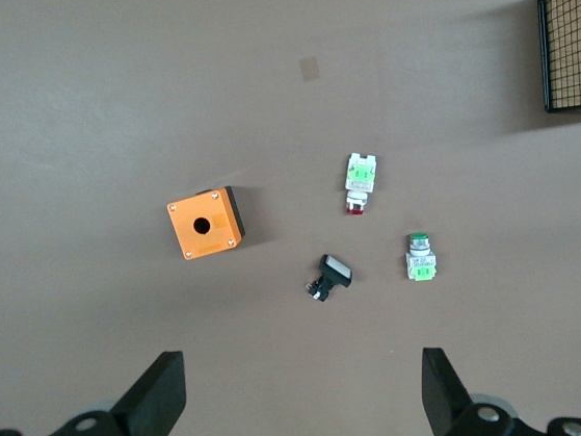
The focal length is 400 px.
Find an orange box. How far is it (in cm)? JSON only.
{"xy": [207, 222], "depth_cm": 52.5}
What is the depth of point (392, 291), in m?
0.60
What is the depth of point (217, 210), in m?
0.51
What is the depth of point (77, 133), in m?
0.56
